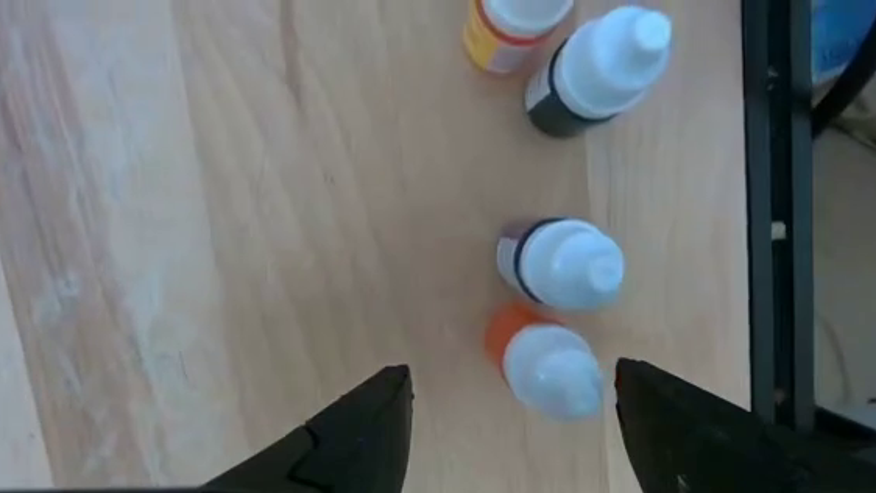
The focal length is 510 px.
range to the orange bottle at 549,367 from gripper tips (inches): 0.8
